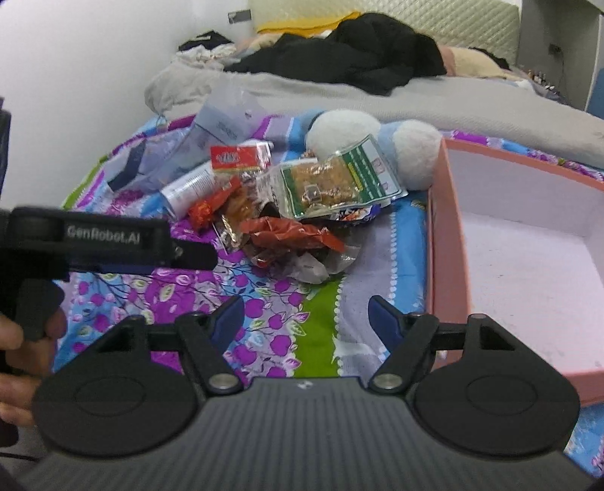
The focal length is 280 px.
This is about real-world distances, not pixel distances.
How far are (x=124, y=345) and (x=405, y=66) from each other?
90.8cm

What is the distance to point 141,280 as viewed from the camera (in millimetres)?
324

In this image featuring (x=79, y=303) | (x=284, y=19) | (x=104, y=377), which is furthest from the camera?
(x=284, y=19)

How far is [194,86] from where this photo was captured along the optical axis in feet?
2.313

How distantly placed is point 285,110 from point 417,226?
1.256ft

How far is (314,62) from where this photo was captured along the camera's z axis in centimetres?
63.9

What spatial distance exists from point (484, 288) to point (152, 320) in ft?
1.331

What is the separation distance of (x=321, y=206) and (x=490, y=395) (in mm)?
315

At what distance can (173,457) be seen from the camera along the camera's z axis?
0.032 m

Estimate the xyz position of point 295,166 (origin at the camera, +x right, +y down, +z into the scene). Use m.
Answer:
(-0.016, -0.097, 0.399)

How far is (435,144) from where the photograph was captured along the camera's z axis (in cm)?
35.6

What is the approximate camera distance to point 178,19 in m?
1.323

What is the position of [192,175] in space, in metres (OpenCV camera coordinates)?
(-0.182, -0.093, 0.417)

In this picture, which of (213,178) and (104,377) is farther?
(213,178)

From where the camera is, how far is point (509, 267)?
304mm

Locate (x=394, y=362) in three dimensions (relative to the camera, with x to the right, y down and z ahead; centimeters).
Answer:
(2.2, 3.3, 6.4)

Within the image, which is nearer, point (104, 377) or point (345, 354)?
point (104, 377)

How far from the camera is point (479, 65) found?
816 millimetres

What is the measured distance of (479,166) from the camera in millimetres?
328

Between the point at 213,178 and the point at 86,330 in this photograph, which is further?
the point at 213,178

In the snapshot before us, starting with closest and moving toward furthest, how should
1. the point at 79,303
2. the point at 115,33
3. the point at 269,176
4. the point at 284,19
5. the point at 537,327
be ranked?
the point at 537,327 → the point at 79,303 → the point at 269,176 → the point at 115,33 → the point at 284,19

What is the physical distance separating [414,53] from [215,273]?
2.681 ft

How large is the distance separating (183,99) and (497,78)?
1.154 metres
